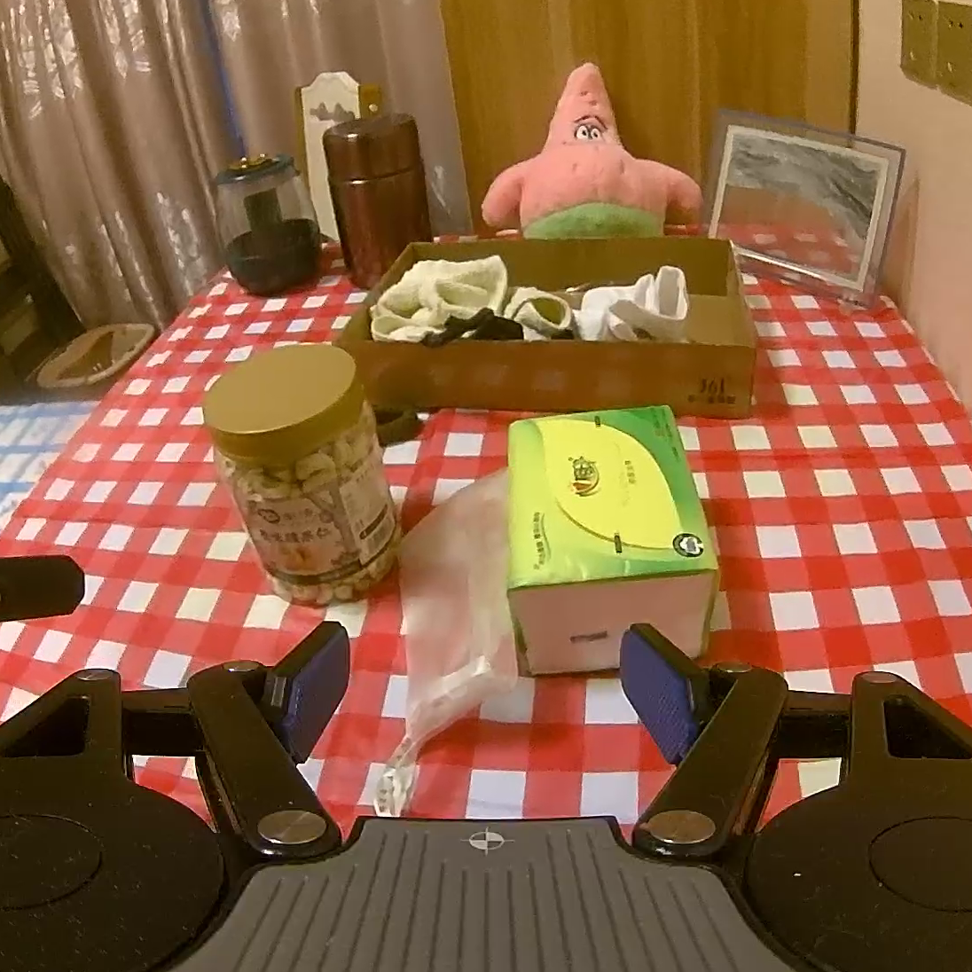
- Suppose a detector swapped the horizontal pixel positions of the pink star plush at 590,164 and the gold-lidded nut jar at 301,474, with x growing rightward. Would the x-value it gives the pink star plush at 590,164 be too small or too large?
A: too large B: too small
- B: too small
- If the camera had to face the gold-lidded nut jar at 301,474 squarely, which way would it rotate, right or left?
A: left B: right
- A: left
